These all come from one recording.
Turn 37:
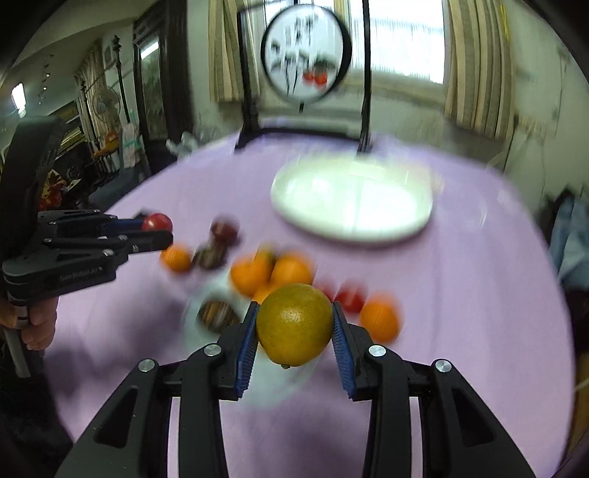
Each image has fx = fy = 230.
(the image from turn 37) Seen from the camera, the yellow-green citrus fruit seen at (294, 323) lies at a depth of 0.095 m.
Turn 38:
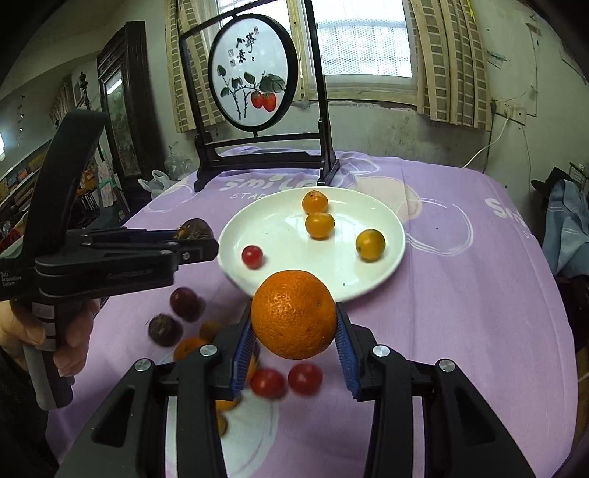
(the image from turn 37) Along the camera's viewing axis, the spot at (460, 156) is 0.828 m out.
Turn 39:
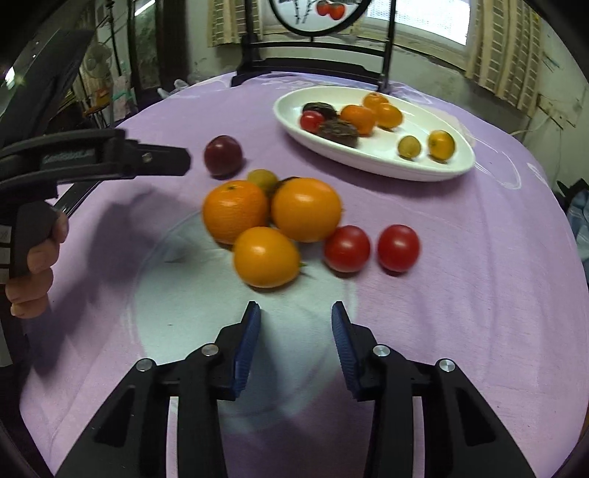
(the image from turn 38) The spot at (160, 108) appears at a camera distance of 1.167 m.
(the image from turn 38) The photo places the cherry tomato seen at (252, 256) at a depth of 0.284 m.
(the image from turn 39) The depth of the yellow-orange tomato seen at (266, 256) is 0.117 m.
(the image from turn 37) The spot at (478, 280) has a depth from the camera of 0.220 m.
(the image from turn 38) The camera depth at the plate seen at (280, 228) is 0.361 m.
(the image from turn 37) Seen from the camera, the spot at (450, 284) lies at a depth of 0.226 m.
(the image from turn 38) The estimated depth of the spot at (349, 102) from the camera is 0.857 m.
